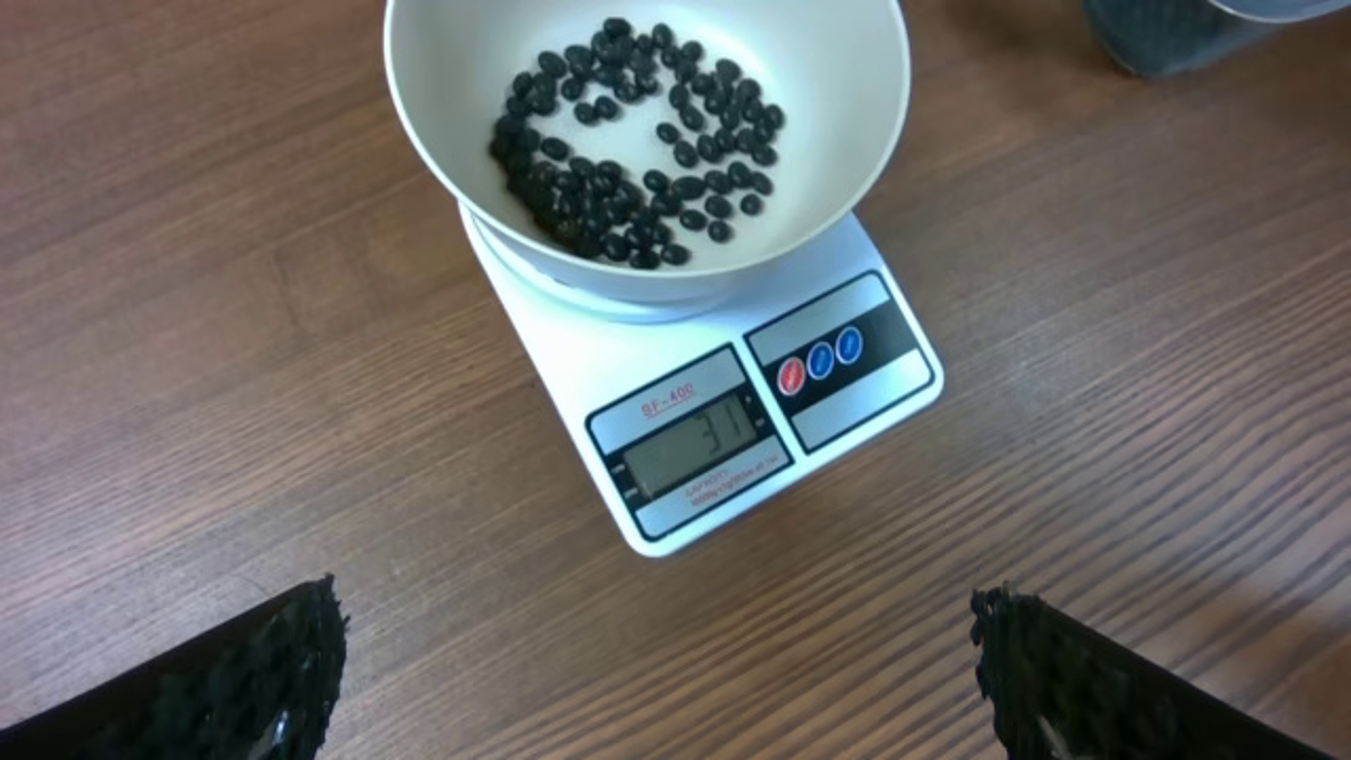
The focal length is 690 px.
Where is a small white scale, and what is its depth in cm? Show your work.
Pixel: (720, 391)
Edges: (550, 390), (860, 226)
Apparent size = √((860 - 550)² + (390 - 226)²) = 351 px
True size ≈ 14.9 cm
Depth = focal length · true size / apparent size = 690 · 14.9 / 351 = 29.3 cm
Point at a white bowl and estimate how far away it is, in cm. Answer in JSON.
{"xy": [824, 51], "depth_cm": 26.3}
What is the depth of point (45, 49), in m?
0.305
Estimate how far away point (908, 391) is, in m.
0.288
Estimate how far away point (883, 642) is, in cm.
27.9
